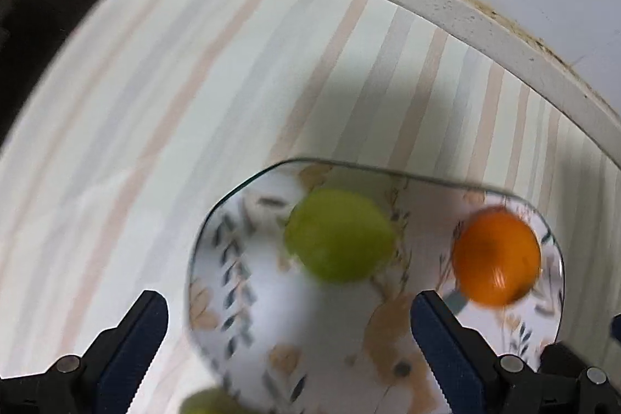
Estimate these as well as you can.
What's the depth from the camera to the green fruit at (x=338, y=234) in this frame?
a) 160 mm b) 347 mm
a
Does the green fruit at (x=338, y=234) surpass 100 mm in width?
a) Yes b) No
b
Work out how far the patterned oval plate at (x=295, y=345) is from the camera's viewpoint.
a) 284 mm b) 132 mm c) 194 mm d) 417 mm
c
